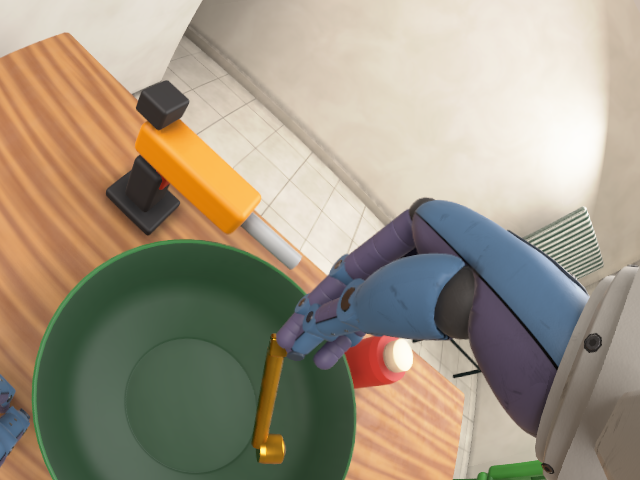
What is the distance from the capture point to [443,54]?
5.115 ft

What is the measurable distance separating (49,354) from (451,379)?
2672 mm

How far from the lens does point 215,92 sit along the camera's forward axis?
186.9 centimetres

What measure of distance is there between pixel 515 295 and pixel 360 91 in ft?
6.921

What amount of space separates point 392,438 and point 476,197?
1963 mm

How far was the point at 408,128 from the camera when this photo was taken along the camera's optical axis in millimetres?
1963

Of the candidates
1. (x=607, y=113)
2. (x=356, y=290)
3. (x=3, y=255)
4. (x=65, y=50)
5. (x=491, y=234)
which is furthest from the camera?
(x=607, y=113)

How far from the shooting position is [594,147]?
148.3 cm

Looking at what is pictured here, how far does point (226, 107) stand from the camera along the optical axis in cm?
187.8

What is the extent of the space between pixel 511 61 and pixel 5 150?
2.231 metres

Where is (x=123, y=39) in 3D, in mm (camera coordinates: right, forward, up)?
(-851, 954, 869)

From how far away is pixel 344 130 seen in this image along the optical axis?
2131mm

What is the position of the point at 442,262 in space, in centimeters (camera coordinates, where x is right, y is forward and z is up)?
(3.6, 8.7, -0.7)

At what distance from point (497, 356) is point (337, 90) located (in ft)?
7.086

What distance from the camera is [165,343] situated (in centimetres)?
40.3

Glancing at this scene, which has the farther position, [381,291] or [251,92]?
[251,92]

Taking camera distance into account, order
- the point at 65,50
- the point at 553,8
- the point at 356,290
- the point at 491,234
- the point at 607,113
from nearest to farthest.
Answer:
the point at 491,234 < the point at 356,290 < the point at 65,50 < the point at 553,8 < the point at 607,113

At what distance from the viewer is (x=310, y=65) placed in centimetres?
188.2

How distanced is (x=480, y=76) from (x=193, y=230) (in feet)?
6.190

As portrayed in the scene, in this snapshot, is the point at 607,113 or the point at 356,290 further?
the point at 607,113

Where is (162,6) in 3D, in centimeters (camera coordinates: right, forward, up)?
(-70.1, 97.8, 104.0)

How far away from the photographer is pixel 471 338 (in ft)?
0.239

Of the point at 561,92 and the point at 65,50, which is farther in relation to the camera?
the point at 561,92
